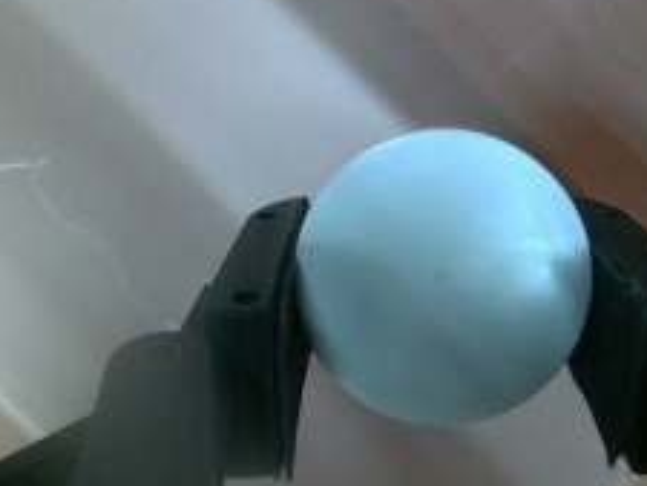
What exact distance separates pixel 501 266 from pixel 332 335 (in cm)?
2.5

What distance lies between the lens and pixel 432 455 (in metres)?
0.16

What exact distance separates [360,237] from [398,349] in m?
0.02

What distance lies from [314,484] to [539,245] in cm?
10.9

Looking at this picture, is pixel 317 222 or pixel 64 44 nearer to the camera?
pixel 317 222

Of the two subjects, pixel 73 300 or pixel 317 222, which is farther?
pixel 73 300

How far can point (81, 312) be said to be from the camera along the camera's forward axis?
0.17 metres

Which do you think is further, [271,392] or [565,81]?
[565,81]

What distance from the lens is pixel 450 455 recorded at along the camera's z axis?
0.16 m

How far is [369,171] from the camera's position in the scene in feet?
0.29

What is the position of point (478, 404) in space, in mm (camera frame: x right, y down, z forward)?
(21, 21, 83)

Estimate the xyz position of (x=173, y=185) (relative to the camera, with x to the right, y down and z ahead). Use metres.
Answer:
(-0.036, -0.014, 0.157)

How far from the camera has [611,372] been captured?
3.09 inches

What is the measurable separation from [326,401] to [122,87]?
93 mm

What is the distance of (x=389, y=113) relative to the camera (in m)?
0.15

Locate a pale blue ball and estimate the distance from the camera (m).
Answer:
[444,277], 0.082 m

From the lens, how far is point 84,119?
15.7 cm

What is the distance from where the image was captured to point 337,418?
0.16m
